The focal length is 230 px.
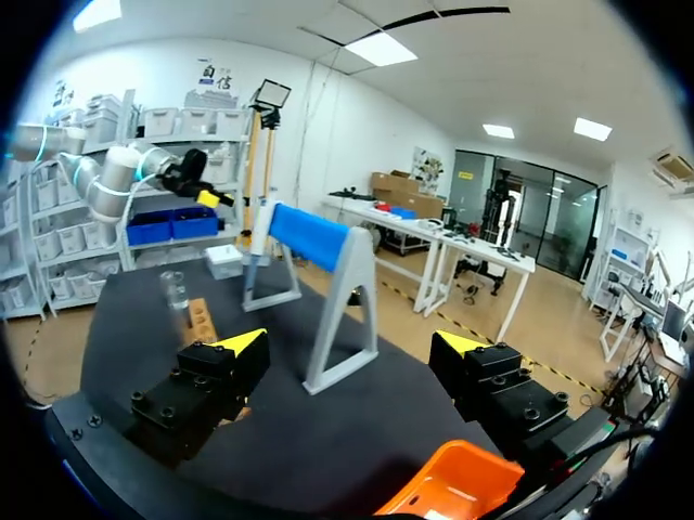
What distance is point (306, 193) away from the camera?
2.809m

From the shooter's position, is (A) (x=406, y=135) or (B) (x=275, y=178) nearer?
(B) (x=275, y=178)

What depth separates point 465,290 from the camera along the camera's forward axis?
2.522 m

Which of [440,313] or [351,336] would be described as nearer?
[351,336]

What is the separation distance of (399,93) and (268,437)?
410.9cm

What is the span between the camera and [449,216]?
438.9cm

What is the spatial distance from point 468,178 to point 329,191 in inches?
163.41

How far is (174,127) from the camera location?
47.96 inches

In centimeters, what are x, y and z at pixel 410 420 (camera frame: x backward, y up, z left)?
(-28.4, -26.8, -9.4)

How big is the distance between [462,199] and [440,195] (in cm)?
61.5

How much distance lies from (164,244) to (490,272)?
11.754ft

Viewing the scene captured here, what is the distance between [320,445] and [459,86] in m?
3.553

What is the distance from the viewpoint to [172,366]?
292mm

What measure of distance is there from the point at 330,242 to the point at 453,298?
2.365 m

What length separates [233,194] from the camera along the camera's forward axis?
213.2cm

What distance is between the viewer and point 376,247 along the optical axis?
3.282m

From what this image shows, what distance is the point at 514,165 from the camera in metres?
4.216

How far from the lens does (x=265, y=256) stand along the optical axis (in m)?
0.765

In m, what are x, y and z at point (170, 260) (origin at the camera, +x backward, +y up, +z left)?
(-1.635, -0.069, 1.679)

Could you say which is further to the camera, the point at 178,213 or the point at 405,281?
the point at 405,281

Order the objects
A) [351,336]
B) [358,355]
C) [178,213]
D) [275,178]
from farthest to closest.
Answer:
[275,178] → [178,213] → [351,336] → [358,355]

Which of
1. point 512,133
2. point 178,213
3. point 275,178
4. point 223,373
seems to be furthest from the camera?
point 512,133

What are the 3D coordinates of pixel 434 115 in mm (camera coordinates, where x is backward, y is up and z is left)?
(-3719, 2724, -1631)
